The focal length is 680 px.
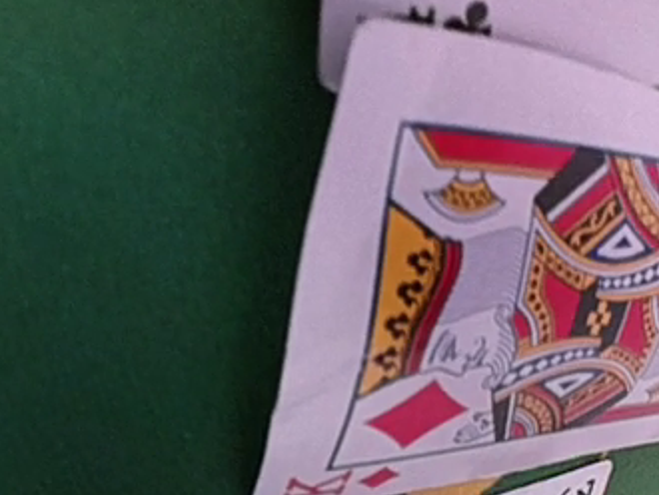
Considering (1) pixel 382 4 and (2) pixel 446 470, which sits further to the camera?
(2) pixel 446 470

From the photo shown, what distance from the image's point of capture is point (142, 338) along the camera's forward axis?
0.223ft

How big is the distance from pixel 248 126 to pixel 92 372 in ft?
0.098

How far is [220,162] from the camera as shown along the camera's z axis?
0.213 feet

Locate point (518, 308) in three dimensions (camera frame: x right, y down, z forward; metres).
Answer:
(0.022, 0.007, 0.078)

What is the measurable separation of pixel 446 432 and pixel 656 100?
49 mm

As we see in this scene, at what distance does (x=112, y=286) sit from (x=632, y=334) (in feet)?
0.227

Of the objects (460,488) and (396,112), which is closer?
(396,112)

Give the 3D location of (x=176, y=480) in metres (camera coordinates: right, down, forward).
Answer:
(-0.018, 0.027, 0.076)

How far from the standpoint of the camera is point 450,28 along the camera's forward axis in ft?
0.212

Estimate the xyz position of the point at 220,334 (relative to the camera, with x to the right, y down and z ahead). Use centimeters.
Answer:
(-1.2, 0.9, 7.1)

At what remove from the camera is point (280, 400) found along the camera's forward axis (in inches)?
2.90

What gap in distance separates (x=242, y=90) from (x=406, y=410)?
0.134 ft

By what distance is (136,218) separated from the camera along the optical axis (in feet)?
0.208

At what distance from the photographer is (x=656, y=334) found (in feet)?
0.302

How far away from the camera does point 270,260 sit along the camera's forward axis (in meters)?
0.071

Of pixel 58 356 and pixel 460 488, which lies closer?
pixel 58 356

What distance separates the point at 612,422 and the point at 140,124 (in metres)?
0.082

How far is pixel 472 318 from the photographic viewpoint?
76 mm

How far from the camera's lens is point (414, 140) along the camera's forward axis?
2.62 inches
